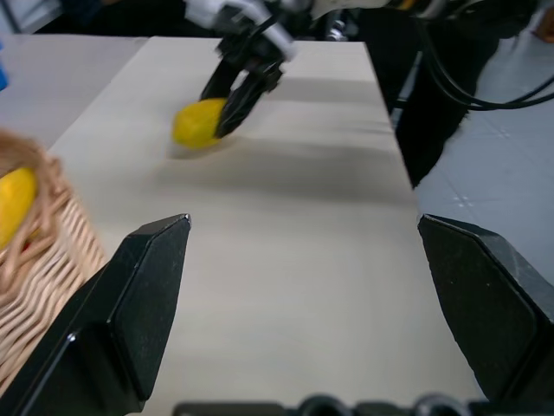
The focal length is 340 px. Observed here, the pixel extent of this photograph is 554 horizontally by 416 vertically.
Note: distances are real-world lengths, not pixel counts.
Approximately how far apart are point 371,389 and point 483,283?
0.524 feet

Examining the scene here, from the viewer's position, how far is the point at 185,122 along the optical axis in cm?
34.6

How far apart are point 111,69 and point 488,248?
598mm

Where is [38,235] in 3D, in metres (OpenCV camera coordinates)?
(-0.121, 0.013, 0.172)

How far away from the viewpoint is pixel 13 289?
0.159 m

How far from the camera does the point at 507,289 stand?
0.064 meters

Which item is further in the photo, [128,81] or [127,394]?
[128,81]

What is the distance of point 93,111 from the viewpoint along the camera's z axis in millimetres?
440

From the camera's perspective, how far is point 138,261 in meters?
0.069

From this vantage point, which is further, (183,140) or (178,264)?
(183,140)

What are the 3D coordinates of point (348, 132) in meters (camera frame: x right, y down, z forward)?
(0.084, -0.090, 0.400)

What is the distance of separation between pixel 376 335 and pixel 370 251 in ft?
0.231

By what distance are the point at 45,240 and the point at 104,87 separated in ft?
1.279

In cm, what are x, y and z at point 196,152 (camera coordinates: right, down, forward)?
(-8.6, -6.0, 36.6)

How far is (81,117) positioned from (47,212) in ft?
1.001

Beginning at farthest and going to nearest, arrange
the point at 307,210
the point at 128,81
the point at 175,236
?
1. the point at 128,81
2. the point at 307,210
3. the point at 175,236

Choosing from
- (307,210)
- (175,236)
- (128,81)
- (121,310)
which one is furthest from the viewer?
(128,81)

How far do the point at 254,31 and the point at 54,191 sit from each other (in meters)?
0.211

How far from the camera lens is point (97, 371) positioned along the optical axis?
60 millimetres

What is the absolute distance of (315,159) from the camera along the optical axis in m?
0.360

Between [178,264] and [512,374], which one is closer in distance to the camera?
[512,374]

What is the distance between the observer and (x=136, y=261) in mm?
69

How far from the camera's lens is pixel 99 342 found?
2.33 inches
